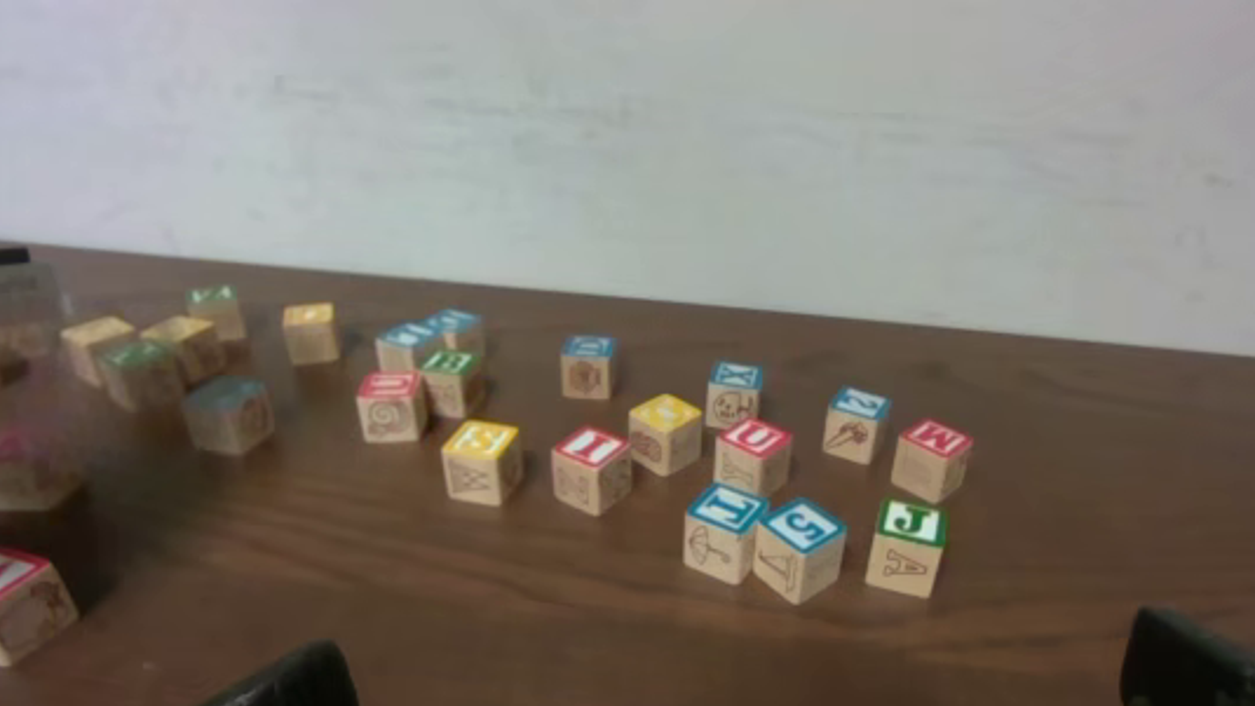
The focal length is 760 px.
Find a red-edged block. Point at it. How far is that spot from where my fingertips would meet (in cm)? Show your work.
Where the fingertips would meet: at (716, 698), depth ≈ 9.5 cm
Red-edged block: at (24, 606), depth ≈ 29.2 cm
Ahead = object depth − fingertip depth = 29.2 − 9.5 = 19.7 cm
Right of the fingertips ≈ -26.8 cm
Down from the fingertips ≈ 3.8 cm
Total distance = √(ahead² + right² + down²) = √(19.7² + (-26.8)² + 3.8²) = 33.5 cm
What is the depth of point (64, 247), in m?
0.670
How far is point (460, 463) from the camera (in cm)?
38.0
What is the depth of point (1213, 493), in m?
0.433
